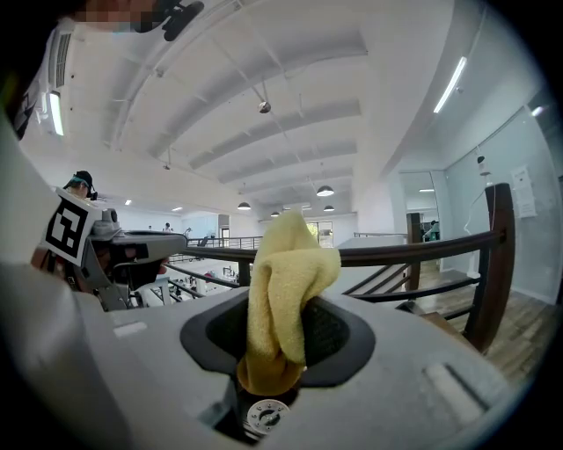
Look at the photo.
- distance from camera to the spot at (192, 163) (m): 3.93
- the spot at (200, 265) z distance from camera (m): 4.55
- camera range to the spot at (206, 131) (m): 2.65
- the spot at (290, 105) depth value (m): 2.25
